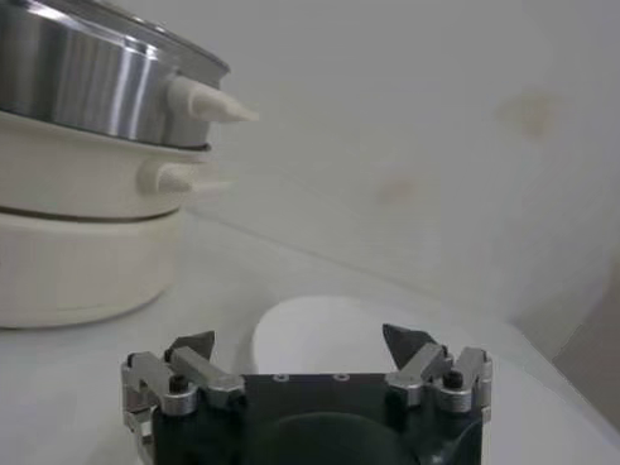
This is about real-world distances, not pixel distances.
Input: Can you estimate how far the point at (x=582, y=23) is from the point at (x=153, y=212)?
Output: I get 66.1cm.
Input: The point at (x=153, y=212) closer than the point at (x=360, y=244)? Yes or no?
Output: Yes
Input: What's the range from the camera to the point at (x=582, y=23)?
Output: That's 62.4cm.
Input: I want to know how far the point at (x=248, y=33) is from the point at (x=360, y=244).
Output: Around 37.9cm, point to point.
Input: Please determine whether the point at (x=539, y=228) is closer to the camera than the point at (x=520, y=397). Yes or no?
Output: No
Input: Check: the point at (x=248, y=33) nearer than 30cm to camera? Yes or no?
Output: No
